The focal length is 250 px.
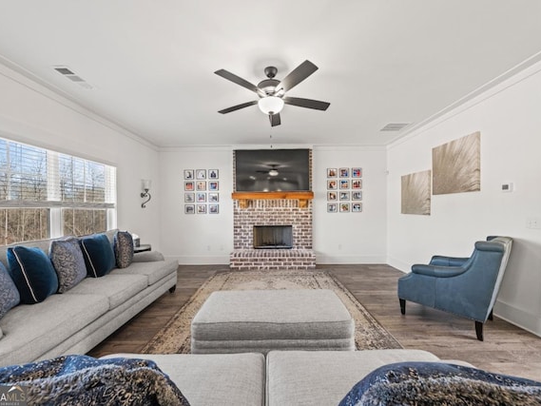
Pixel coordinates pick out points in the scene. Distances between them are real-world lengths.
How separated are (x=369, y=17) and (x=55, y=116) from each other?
3404 mm

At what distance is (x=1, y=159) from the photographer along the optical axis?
7.85 feet

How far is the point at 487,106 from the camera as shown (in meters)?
2.99

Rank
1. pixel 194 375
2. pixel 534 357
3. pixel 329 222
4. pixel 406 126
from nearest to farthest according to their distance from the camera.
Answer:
pixel 194 375 < pixel 534 357 < pixel 406 126 < pixel 329 222

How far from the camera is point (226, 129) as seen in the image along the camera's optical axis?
4363 millimetres

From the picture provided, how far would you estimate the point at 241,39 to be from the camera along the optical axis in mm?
2022

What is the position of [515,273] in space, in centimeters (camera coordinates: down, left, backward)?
(73, -255, -261)

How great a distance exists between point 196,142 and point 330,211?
127 inches

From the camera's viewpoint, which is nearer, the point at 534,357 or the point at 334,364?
the point at 334,364

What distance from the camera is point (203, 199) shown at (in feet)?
18.3

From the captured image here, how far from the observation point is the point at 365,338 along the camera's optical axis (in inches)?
93.9

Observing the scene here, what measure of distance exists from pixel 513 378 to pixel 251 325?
145 centimetres

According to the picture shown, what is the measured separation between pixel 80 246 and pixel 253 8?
2.86 metres

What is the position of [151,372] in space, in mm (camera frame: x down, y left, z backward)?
(390, 273, -577)

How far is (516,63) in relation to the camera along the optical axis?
7.87ft

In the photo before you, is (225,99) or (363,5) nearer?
(363,5)

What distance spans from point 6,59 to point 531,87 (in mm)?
4968

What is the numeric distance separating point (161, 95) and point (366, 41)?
2.30 metres

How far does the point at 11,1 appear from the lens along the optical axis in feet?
5.36

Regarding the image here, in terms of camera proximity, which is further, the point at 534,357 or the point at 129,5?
the point at 534,357

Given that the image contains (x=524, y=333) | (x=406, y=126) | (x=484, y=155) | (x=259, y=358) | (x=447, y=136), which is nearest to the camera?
(x=259, y=358)

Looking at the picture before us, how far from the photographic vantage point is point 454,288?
2.52 meters

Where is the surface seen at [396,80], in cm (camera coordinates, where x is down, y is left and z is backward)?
(-131, -136, -270)
